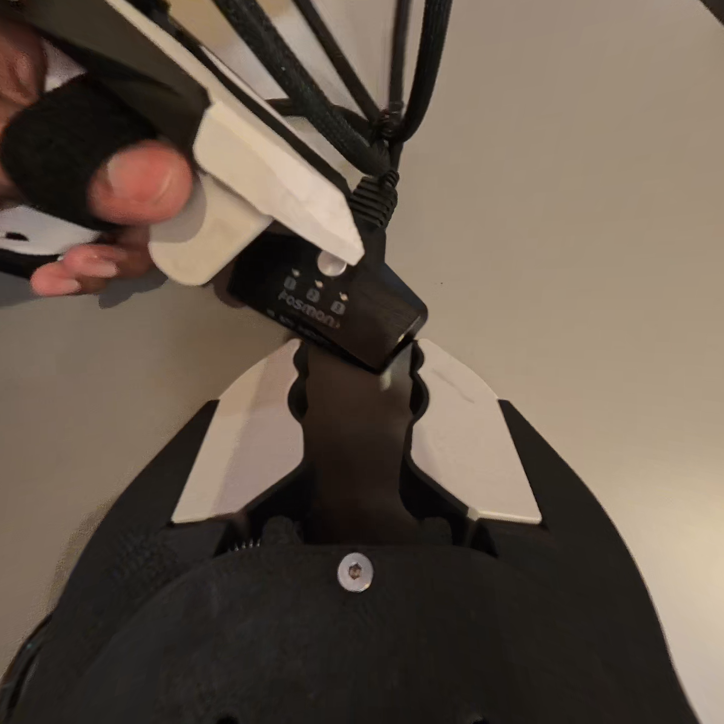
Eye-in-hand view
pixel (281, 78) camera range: 0.095 m.
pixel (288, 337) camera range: 0.160 m.
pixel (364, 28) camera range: 0.193 m.
